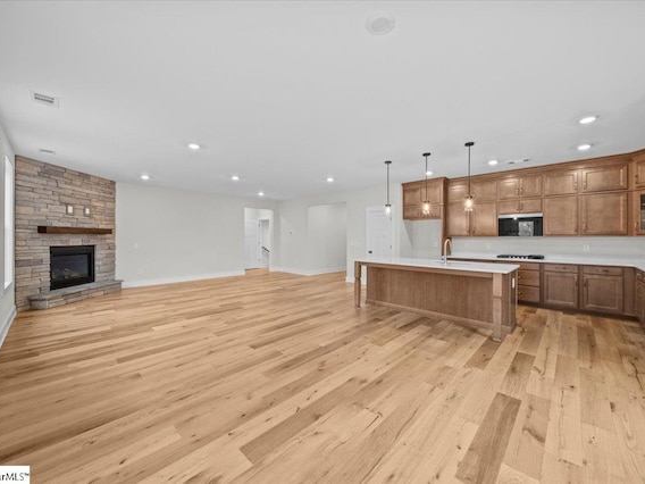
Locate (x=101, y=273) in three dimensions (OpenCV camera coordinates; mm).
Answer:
(-5020, 717, 6848)

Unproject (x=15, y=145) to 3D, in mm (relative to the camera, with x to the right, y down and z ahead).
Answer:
(-4564, -1432, 4542)

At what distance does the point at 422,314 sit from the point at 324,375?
8.04 ft

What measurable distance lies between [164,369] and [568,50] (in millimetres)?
4246

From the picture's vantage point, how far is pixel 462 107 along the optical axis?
2847mm

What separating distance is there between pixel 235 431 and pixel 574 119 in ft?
14.5

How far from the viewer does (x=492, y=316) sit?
12.3 ft

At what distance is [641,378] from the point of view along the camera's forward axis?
241 centimetres

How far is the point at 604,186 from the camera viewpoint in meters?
4.50

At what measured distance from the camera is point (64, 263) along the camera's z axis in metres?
6.14

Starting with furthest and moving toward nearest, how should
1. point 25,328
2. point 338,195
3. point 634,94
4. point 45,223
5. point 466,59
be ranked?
point 338,195 → point 45,223 → point 25,328 → point 634,94 → point 466,59

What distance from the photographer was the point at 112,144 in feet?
14.2

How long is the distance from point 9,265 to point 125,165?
228 centimetres

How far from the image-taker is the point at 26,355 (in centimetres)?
322

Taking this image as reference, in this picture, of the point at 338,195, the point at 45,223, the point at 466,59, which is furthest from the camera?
the point at 338,195

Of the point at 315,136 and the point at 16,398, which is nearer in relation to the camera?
the point at 16,398

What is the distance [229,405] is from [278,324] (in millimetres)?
1952

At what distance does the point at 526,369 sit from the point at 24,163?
786 cm

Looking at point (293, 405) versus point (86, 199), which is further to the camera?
point (86, 199)

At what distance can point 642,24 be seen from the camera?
5.52 feet

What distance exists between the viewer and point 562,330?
3.72m

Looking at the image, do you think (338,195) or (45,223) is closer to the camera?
(45,223)

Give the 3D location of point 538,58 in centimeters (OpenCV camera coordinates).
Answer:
(161, -136, 204)
